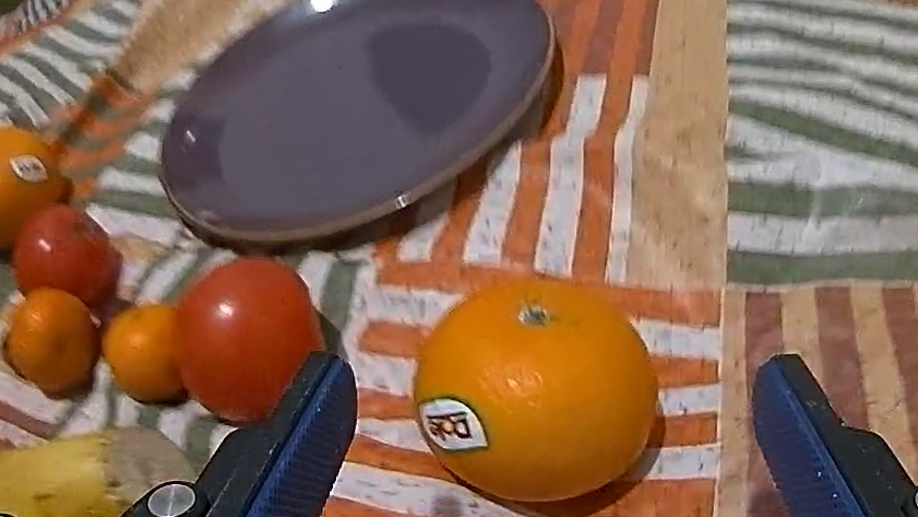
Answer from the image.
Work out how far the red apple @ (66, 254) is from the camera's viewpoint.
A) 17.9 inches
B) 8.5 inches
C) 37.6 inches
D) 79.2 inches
B
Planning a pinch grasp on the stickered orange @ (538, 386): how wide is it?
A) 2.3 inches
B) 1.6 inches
A
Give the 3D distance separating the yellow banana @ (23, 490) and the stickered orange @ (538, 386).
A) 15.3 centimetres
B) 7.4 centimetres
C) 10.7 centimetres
A
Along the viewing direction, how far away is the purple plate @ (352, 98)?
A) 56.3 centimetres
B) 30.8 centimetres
B
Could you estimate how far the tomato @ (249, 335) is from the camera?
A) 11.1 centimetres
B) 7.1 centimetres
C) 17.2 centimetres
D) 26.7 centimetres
C
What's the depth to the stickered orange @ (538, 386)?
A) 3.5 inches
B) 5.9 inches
B
